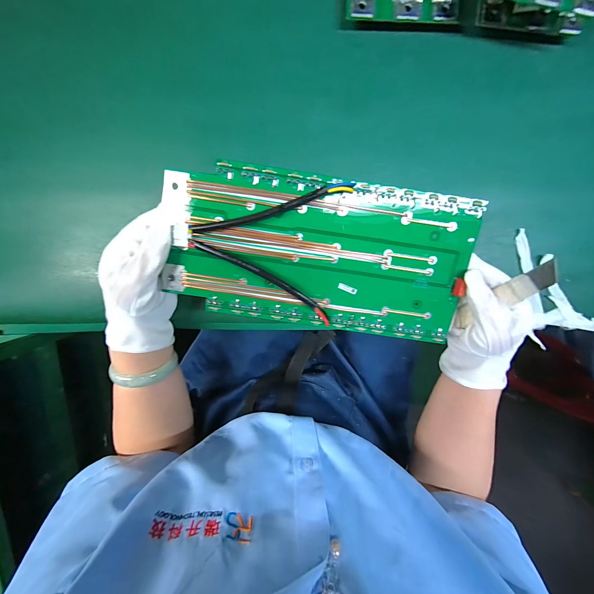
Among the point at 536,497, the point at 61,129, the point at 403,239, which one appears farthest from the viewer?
the point at 536,497

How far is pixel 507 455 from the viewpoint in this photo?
145.9 centimetres

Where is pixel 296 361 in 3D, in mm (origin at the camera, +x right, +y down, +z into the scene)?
(-1, 100, 400)

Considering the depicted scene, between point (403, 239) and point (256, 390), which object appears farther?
point (256, 390)

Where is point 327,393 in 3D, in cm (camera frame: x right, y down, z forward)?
(4.8, 15.0, 40.3)

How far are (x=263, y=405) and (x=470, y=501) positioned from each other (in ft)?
0.878

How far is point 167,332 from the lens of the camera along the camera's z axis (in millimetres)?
291

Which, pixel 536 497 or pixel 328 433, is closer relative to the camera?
pixel 328 433

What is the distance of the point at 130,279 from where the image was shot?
0.224 meters

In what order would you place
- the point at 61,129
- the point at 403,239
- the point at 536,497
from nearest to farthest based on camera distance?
the point at 403,239
the point at 61,129
the point at 536,497

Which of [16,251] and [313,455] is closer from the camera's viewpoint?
[313,455]

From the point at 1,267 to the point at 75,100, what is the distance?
223 mm

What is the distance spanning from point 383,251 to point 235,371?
0.280 metres

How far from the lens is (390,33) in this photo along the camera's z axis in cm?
26.8

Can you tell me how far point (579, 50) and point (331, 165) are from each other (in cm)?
28.9

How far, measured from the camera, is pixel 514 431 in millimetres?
1398

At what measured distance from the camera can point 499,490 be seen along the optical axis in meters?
1.566

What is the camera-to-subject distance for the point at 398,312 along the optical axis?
25.7cm

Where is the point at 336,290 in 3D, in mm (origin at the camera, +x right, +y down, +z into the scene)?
(39, -7, 253)

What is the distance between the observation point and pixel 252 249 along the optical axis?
0.243m

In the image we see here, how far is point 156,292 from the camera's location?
24.9 cm

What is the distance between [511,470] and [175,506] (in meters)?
1.997

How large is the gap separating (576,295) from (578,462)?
4.583ft
